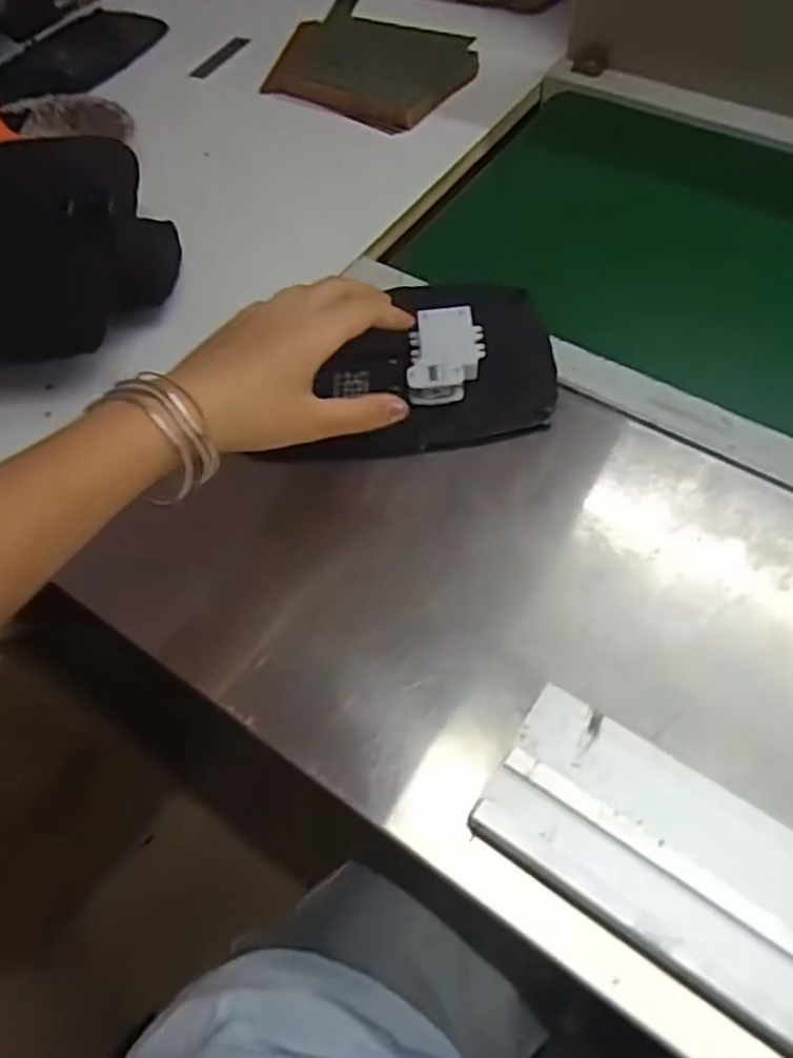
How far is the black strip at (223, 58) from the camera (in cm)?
78.2
